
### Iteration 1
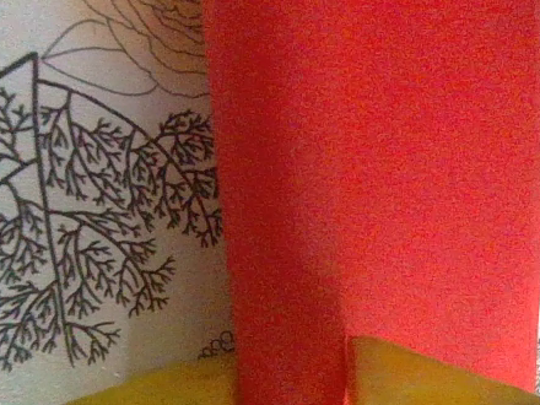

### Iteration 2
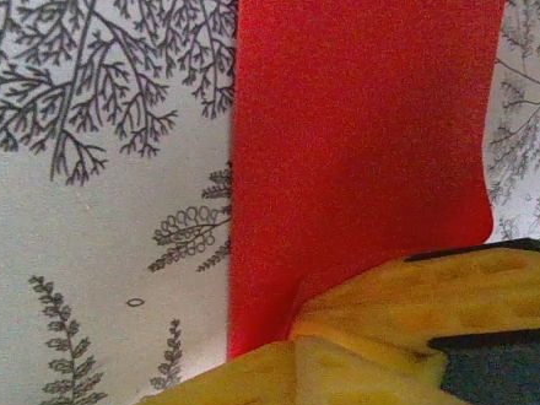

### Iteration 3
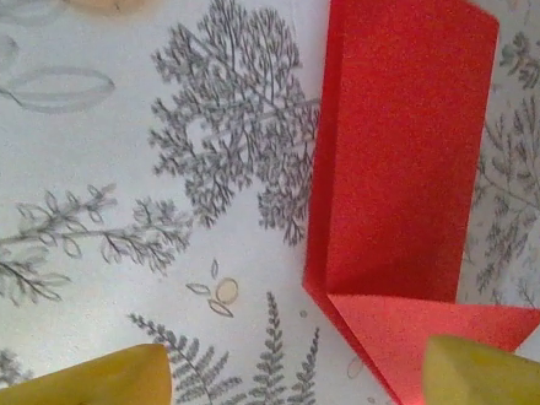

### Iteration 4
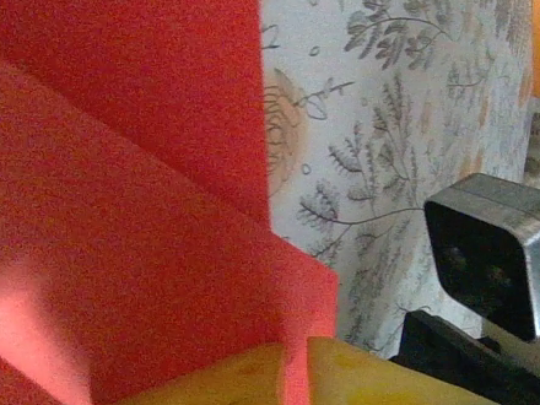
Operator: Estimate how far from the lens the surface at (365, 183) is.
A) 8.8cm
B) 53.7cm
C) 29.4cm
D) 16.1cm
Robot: D
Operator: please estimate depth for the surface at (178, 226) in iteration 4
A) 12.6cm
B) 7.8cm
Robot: B
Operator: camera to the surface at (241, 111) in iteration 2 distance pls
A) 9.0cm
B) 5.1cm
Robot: A
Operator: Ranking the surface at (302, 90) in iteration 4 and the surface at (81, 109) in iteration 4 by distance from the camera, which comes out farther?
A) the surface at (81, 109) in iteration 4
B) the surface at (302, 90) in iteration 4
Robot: B
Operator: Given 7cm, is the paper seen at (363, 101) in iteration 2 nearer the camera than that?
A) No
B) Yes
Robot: A
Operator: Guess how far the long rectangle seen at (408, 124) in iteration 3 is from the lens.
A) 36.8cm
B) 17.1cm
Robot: B
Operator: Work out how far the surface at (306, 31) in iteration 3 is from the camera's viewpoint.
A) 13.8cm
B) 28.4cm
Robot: A
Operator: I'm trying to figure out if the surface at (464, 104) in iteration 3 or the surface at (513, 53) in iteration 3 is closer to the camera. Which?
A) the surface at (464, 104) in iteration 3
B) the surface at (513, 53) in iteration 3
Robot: A
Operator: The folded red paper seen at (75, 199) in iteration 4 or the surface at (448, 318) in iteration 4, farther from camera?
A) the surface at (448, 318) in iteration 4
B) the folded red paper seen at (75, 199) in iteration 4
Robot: A
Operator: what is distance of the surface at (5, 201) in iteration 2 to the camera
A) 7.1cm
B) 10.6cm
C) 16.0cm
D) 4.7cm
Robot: A
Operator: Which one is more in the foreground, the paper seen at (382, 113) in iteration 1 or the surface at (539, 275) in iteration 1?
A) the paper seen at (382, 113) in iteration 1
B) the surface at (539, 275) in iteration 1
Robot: A
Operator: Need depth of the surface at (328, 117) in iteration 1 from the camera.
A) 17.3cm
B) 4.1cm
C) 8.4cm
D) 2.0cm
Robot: C
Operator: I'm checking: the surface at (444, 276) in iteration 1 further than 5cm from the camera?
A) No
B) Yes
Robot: B
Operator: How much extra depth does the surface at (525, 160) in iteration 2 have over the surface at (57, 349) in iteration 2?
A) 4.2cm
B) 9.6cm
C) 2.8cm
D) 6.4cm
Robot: B
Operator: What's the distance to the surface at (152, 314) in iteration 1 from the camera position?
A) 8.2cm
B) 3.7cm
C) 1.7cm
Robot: A
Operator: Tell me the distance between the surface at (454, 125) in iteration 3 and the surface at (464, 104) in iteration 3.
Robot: 1.0cm
